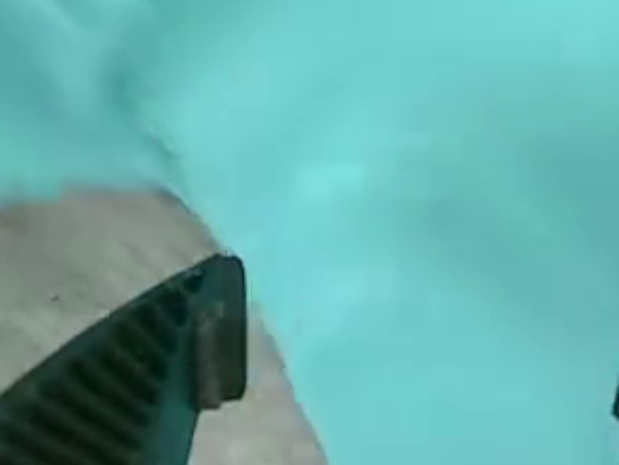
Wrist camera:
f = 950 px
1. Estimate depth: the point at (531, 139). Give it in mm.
around 166 millimetres
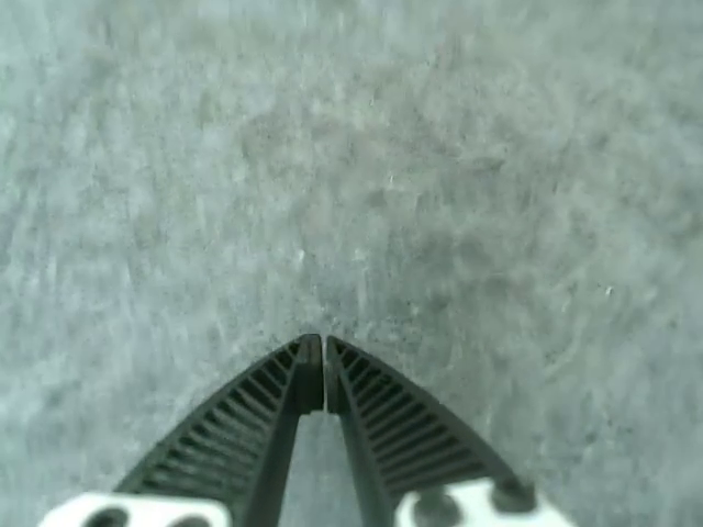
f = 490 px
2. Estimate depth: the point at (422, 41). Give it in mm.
around 195 millimetres
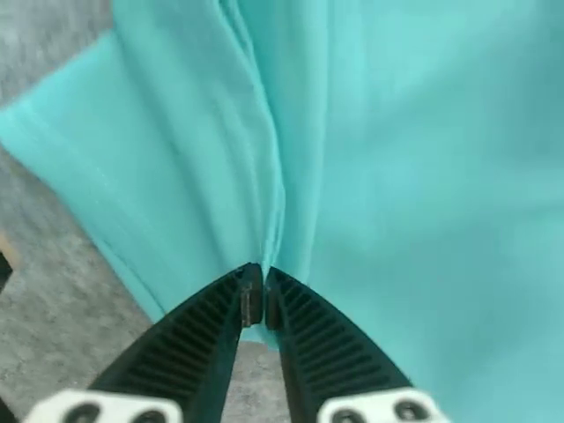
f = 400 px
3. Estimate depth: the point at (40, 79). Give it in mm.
around 125 millimetres
